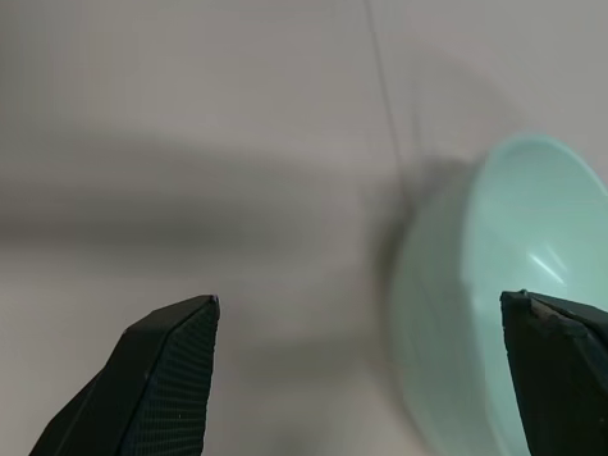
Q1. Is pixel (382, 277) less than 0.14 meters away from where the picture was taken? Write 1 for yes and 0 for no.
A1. 0

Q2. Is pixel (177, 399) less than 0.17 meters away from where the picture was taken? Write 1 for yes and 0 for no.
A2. 1

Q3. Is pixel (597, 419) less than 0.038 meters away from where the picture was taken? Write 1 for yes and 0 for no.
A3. 0

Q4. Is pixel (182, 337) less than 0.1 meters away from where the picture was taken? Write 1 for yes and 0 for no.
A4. 1

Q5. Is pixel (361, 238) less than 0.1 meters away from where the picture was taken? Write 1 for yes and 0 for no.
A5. 0

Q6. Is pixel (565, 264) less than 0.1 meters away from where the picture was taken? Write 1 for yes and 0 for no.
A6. 0

